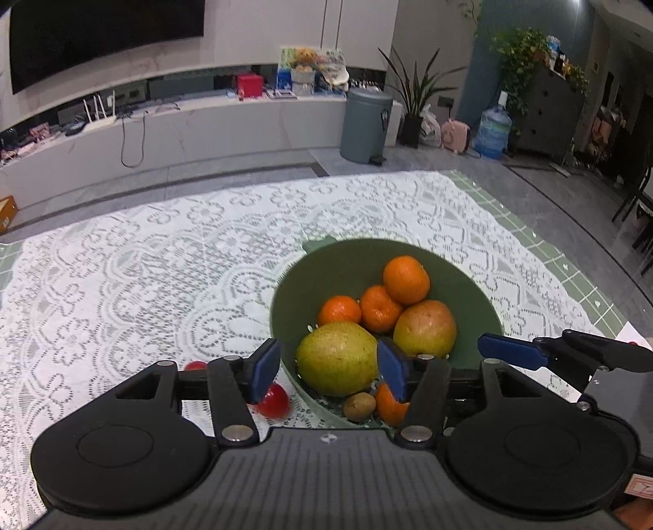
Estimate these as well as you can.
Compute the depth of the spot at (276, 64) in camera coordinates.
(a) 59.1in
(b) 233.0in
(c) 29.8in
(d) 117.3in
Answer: (a)
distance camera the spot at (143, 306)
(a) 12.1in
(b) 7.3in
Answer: (a)
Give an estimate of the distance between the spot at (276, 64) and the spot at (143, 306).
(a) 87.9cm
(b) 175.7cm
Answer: (b)
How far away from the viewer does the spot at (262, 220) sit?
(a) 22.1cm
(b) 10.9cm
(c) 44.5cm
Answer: (c)
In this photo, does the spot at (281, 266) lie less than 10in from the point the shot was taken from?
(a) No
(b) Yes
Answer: (a)
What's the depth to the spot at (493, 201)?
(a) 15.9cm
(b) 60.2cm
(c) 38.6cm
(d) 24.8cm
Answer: (b)
